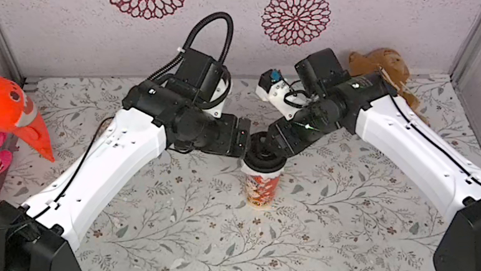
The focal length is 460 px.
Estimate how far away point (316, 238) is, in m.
0.95
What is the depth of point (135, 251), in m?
0.94
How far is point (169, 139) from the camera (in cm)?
59.6
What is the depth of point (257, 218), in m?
0.98
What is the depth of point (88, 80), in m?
1.25
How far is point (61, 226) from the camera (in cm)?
46.8
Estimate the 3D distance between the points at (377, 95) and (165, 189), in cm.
55.2
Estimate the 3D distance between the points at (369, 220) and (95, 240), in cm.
57.2
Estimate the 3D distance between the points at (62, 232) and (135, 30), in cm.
78.3
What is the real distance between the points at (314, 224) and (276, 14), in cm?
51.3
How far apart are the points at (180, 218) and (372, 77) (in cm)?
52.0
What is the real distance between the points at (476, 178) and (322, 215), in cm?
49.0
